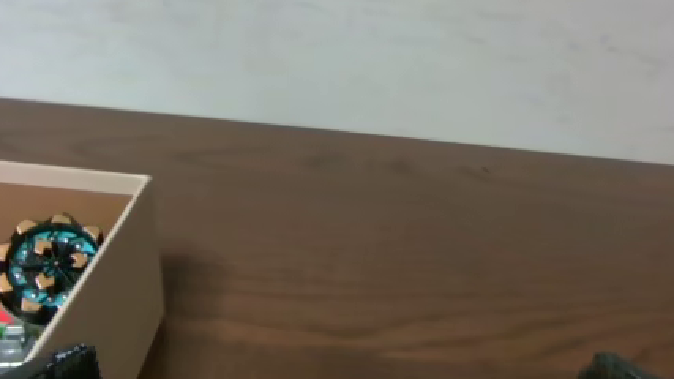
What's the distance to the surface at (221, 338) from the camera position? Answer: 315 millimetres
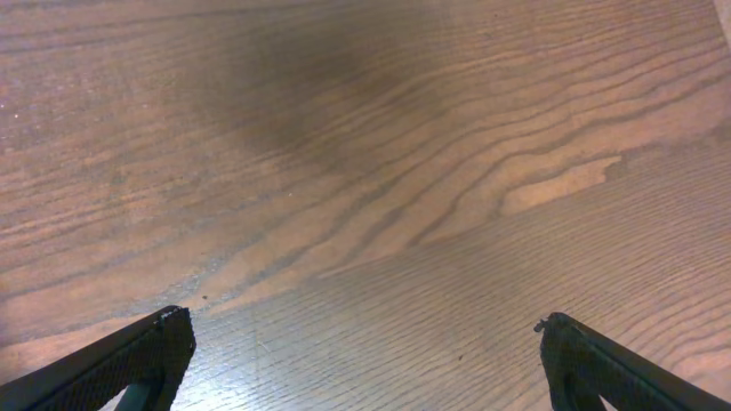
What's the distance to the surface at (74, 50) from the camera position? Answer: 236 millimetres
